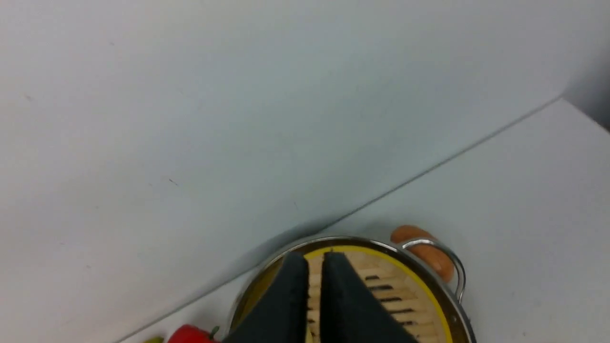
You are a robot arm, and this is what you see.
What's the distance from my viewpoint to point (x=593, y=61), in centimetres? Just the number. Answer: 64.3
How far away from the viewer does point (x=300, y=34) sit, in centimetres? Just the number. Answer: 28.8
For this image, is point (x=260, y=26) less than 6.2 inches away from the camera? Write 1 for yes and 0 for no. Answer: 0
